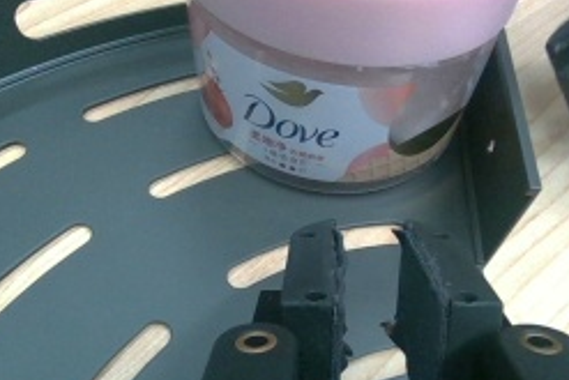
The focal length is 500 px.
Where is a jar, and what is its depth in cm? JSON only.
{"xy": [342, 58], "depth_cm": 11.5}
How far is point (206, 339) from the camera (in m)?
0.132
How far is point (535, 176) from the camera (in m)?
0.121
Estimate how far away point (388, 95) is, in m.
0.127
